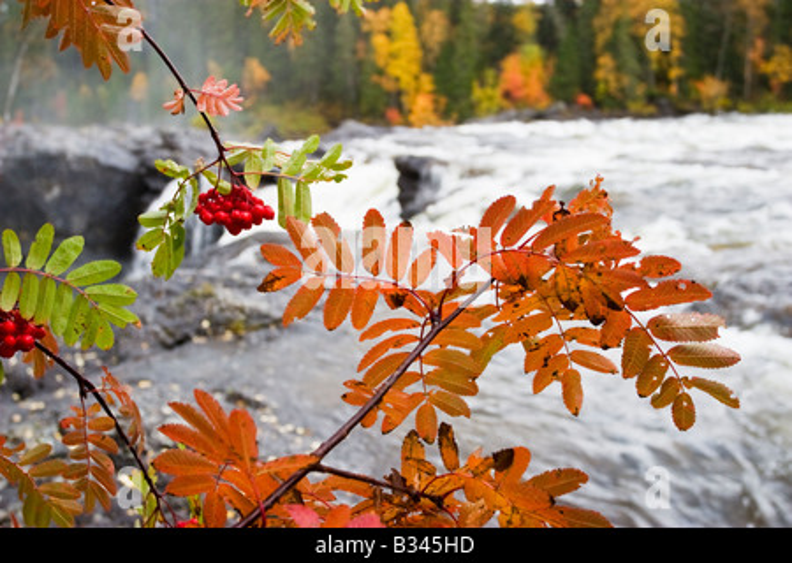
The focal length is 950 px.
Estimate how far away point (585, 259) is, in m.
0.53
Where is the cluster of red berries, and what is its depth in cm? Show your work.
Position in the image: (233, 210)
Opposite edges: (196, 206), (273, 213)
Span in the image = √((273 - 196)² + (213 - 206)²) = 77 px
True span ≈ 5.9 cm
Distance from the camera = focal length × true span / span in the image = 950 × 5.9 / 77 = 72.8 cm
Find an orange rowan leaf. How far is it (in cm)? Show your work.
Position in the image: (667, 294)
Opposite edges: (625, 301), (706, 289)
Span in the image = √((706 - 625)² + (301 - 289)²) = 82 px
True span ≈ 4.7 cm
Distance from the camera = focal length × true span / span in the image = 950 × 4.7 / 82 = 54.5 cm
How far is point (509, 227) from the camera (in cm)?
55.1
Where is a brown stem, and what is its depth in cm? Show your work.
Position in the image: (359, 412)
Opposite edges: (245, 526), (490, 280)
Span in the image = √((490 - 245)² + (526 - 280)²) = 347 px
True span ≈ 19.0 cm
Distance from the camera = focal length × true span / span in the image = 950 × 19.0 / 347 = 52.0 cm
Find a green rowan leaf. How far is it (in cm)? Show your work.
Position in the image: (94, 273)
Opposite edges: (67, 278), (120, 266)
Span in the image = √((120 - 67)² + (278 - 266)²) = 54 px
True span ≈ 3.8 cm
Distance from the camera = focal length × true span / span in the image = 950 × 3.8 / 54 = 66.9 cm
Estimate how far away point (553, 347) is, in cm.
60.3
